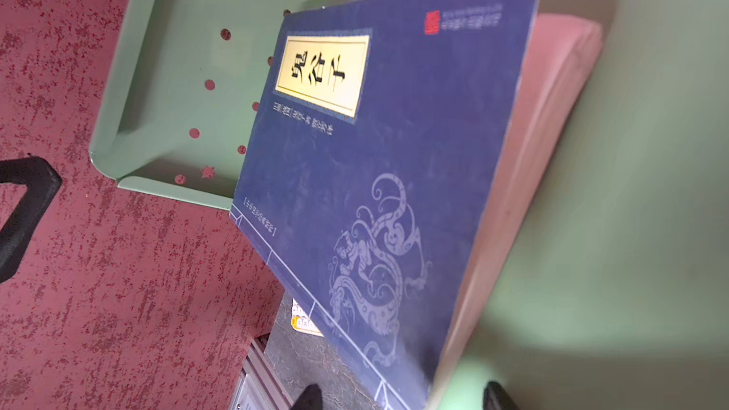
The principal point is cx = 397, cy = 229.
hey, could you tell me where the yellow title label is compared to the gripper's fingertips? i'd like x, y, z in cm, with the camera's axes being x right, y down, z forward.
=> [-3.9, -12.3, 6.9]
Give the position of the book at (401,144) in the camera frame (x right, y down, z forward), in cm.
=> [0.1, -2.6, 11.5]
